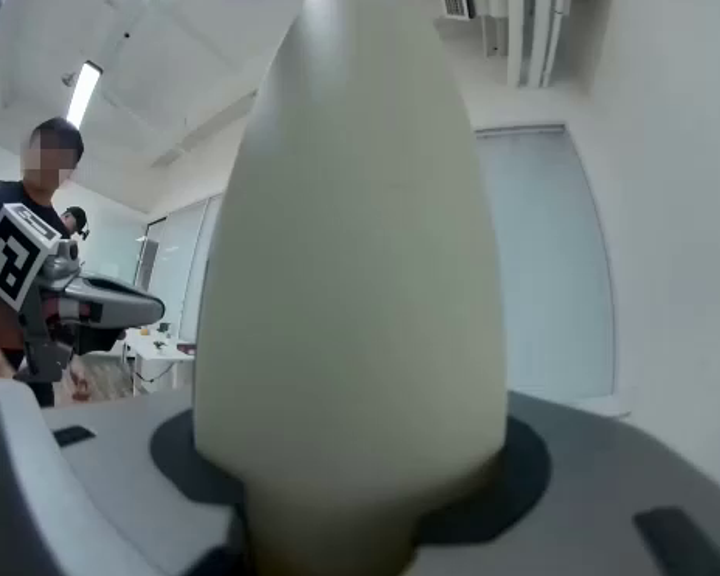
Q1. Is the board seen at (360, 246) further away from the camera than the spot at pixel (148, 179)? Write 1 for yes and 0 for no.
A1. 0

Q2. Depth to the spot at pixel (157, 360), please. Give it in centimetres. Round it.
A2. 113

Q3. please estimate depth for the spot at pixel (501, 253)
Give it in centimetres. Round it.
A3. 110

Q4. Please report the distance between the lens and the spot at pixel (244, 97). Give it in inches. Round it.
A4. 76

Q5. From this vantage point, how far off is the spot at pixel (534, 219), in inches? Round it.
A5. 42

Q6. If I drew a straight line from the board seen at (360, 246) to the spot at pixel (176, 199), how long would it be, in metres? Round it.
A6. 3.64

